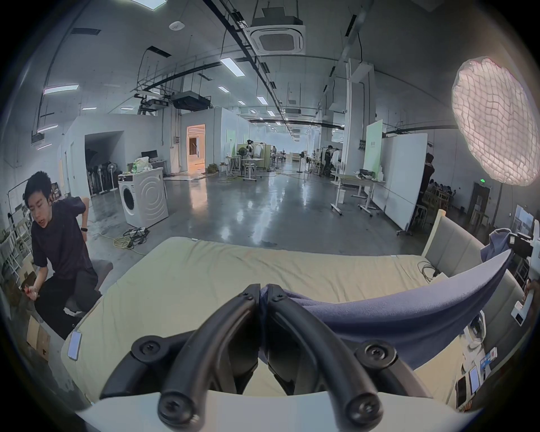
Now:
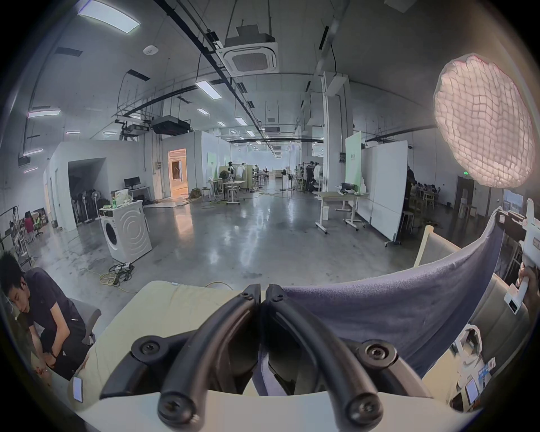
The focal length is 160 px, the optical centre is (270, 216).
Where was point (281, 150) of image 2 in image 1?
[300, 133]
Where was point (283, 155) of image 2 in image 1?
[302, 138]
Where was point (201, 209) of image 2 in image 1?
[217, 184]
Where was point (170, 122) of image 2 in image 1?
[190, 97]
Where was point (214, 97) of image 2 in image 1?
[237, 74]
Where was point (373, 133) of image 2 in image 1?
[394, 126]
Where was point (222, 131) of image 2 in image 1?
[242, 110]
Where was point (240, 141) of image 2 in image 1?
[259, 121]
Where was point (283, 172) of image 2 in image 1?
[301, 155]
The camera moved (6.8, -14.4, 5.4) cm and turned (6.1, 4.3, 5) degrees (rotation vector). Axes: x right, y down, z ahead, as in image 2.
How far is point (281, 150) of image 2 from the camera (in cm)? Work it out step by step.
Match in image 1: (300, 133)
Lens distortion: too large to triangulate
Estimated depth ~ 653.6 cm
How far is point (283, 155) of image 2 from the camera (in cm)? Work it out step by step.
Match in image 1: (302, 138)
Lens distortion: too large to triangulate
Estimated depth ~ 659.9 cm
